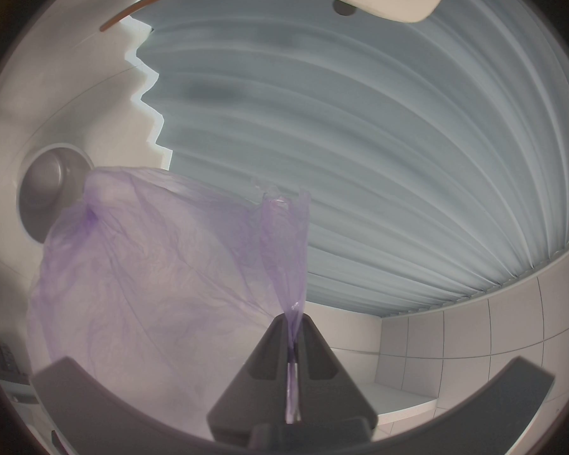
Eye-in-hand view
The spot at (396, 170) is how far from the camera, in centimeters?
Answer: about 45.6cm
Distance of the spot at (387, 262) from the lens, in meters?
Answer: about 0.953m
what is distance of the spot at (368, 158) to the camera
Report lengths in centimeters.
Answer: about 45.4cm
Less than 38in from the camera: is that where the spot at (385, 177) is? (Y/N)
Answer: Y
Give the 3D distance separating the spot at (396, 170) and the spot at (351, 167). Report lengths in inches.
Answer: about 6.1in
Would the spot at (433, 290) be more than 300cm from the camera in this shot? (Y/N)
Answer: N
